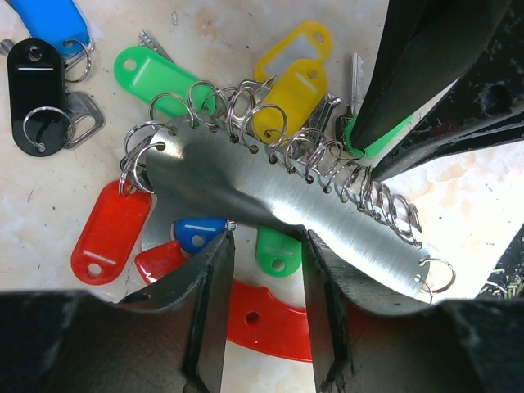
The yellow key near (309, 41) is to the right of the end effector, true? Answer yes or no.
yes

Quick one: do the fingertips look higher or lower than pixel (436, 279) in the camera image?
higher

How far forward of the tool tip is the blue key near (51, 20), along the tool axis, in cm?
about 6 cm

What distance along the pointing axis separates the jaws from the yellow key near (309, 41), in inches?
about 3 in

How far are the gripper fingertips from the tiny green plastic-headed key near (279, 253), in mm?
about 10 mm

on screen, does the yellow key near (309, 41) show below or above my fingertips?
above

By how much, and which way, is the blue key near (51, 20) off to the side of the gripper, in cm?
left by 9 cm

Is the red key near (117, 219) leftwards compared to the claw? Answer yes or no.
yes

